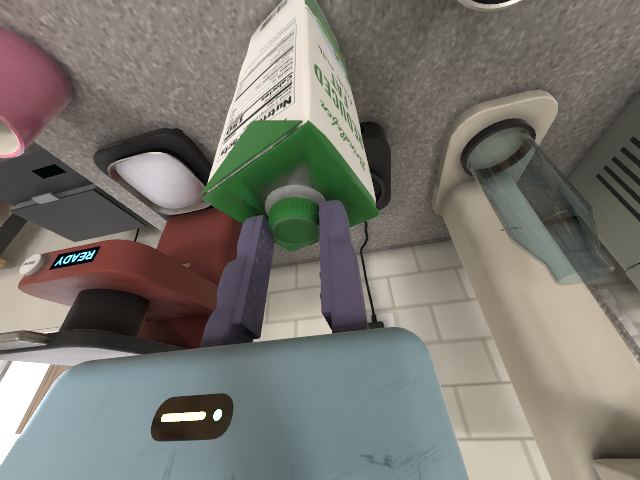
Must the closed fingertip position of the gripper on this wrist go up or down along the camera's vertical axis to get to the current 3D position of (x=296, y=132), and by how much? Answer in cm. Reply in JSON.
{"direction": "up", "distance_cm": 2.8}

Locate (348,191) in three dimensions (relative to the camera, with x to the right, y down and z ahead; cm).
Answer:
(1.4, -2.4, 11.7)

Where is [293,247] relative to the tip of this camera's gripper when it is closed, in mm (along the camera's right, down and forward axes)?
(-18, 17, 40)

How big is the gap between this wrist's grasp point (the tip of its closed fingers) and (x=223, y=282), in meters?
0.054

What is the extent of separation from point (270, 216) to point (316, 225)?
0.074 feet

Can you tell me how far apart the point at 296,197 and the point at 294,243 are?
2.6cm

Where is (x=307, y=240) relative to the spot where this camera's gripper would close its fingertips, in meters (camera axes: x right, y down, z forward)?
(-0.007, 0.012, 0.005)

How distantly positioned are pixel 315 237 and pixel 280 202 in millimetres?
25

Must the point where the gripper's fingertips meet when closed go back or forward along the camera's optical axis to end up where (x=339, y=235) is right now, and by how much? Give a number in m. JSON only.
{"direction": "back", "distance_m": 0.022}

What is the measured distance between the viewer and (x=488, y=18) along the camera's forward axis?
23.7 cm

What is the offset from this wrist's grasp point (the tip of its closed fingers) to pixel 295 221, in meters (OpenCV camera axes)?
(-0.012, 0.004, -0.009)

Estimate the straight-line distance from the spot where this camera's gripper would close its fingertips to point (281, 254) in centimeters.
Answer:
50.1

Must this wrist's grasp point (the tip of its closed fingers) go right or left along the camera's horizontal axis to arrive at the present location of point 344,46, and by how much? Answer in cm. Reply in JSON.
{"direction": "right", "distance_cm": 2.5}

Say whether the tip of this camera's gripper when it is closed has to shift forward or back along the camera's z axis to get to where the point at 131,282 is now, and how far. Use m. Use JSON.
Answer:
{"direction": "forward", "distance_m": 0.114}

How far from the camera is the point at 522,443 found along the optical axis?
0.374 m

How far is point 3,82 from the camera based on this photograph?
207 millimetres

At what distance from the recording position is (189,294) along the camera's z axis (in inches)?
11.00

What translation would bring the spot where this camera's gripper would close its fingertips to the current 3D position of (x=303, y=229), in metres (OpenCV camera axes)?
(-0.009, 0.007, -0.003)

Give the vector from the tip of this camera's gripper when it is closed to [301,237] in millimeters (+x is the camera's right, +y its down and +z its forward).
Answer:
(-10, 11, 3)

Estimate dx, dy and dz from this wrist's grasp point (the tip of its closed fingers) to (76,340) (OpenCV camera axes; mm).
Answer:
(-189, 90, 67)
